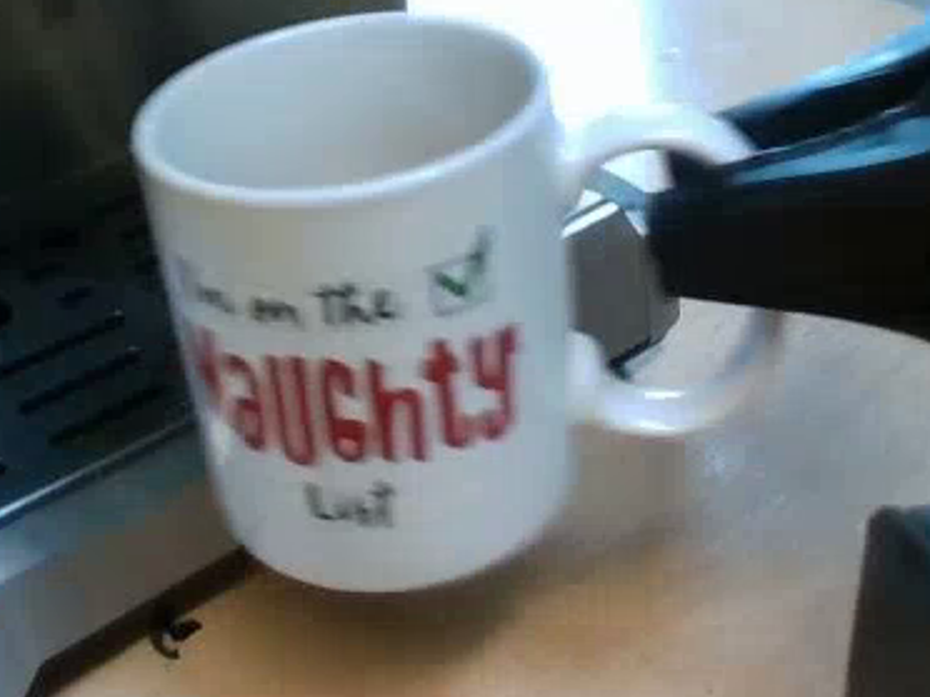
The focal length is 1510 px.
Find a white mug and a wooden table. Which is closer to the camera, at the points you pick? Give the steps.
White mug: pixel (351, 291), depth ≈ 26.4 cm
Wooden table: pixel (676, 665), depth ≈ 38.8 cm
Compare the depths: 26.4 < 38.8
Closer: white mug
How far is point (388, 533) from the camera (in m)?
0.296
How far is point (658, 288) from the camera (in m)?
0.298
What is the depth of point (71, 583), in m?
0.350
